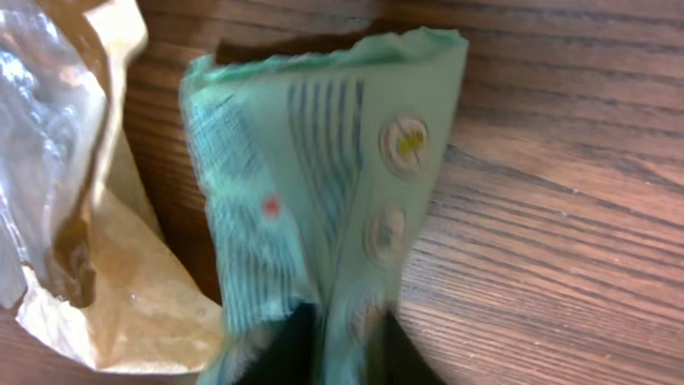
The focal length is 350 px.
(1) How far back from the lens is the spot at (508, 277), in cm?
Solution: Close to 13.3 cm.
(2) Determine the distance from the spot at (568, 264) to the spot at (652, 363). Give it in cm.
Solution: About 6.5 cm apart.
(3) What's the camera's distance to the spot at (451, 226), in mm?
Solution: Depth: 126 mm.
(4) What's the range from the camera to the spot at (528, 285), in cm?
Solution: Close to 13.3 cm.
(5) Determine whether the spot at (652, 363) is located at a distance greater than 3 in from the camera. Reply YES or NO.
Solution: YES.
